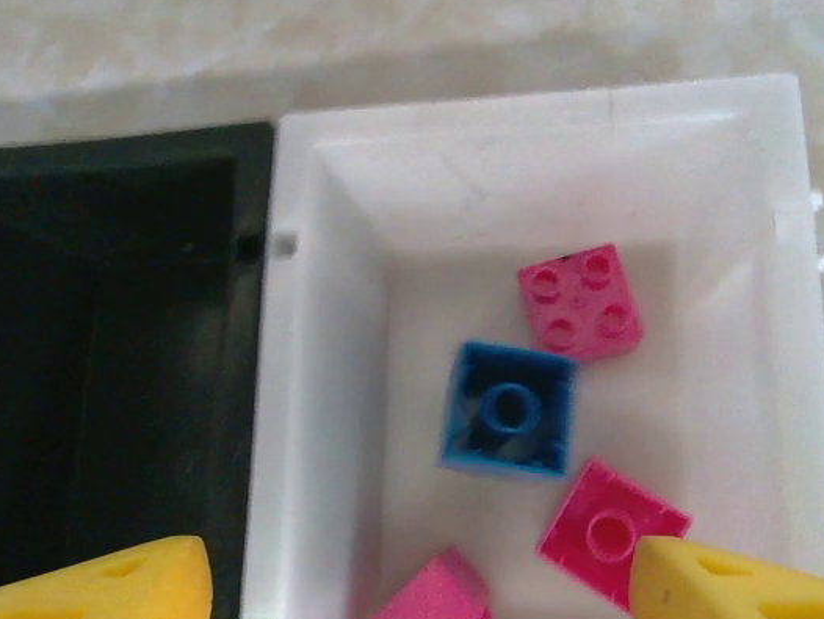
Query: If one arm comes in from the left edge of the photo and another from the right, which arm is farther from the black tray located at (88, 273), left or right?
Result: Right.
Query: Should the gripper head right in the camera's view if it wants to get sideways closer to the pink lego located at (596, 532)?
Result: Yes.
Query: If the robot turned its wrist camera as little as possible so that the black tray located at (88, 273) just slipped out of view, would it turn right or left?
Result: Right.
